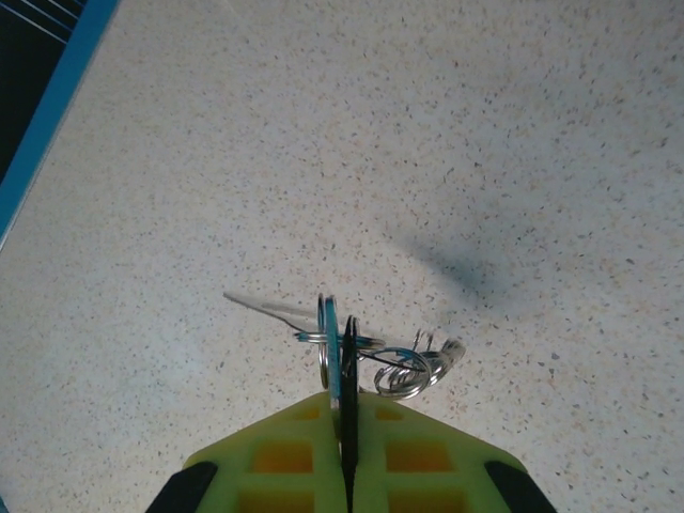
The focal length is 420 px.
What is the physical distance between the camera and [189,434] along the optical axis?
360mm

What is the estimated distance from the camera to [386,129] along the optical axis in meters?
0.323

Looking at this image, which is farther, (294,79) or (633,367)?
(294,79)

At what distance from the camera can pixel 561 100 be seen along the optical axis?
0.888 feet

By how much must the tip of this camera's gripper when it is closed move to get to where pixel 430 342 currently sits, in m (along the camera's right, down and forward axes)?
(0.057, 0.021, 0.191)

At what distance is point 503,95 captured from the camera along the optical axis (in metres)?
0.287

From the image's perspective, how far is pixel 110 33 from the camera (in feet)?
1.680

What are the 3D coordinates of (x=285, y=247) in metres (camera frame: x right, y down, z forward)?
(-0.048, -0.011, 0.347)

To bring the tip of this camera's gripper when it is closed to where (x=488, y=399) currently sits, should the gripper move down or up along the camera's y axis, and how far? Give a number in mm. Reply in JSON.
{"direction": "down", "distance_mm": 52}

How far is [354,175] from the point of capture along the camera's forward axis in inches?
12.96

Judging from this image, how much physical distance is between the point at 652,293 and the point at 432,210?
0.139 m

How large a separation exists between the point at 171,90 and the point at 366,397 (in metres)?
0.453

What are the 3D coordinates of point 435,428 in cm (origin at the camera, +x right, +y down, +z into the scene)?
(1.6, 2.9, 7.3)

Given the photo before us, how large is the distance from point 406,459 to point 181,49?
0.494 metres

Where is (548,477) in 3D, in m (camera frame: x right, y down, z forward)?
(0.120, 0.126, 0.241)

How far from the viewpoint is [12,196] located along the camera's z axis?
1.873 feet

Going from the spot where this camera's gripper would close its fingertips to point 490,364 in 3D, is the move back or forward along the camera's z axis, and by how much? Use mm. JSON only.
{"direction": "forward", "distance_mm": 172}

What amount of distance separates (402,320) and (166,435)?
243mm

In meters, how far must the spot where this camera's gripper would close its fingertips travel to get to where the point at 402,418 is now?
0.019

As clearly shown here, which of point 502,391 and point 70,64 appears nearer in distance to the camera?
point 502,391

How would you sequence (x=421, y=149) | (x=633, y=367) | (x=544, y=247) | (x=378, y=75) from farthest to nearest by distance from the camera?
(x=378, y=75) > (x=421, y=149) > (x=544, y=247) > (x=633, y=367)

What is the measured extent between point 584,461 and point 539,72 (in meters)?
0.245

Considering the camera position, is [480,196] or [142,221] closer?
[480,196]

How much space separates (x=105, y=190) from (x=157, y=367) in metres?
0.215

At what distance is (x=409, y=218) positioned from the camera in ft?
0.996

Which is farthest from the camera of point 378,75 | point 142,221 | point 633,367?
point 142,221

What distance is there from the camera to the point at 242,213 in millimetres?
373
